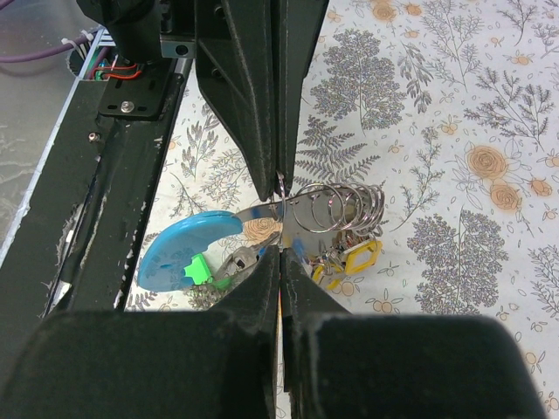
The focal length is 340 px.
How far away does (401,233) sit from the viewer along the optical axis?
1.053 ft

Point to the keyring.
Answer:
[345,207]

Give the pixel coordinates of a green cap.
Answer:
(196, 268)

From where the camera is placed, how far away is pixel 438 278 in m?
0.304

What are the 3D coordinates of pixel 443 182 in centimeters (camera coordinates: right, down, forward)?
(16.0, -3.1, 34.0)

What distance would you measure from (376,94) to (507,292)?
0.241m

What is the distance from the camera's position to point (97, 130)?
1.228ft

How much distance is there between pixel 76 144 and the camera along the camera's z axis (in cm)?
36.8

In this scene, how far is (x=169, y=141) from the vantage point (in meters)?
0.371

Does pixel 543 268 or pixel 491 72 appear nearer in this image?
pixel 543 268

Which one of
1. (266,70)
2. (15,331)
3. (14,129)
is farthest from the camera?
(14,129)

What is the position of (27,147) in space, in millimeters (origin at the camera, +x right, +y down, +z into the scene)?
(-279, -73, 369)

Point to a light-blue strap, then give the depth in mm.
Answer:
(183, 251), 172 mm

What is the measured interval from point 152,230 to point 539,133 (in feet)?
1.351

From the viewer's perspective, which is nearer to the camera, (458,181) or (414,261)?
(414,261)

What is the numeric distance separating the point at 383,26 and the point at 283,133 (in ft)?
1.243

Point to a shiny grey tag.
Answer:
[263, 213]

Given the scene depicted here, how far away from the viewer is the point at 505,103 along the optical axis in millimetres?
376

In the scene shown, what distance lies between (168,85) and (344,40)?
22.1cm

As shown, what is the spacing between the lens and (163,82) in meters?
0.390

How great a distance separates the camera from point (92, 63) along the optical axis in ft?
1.379
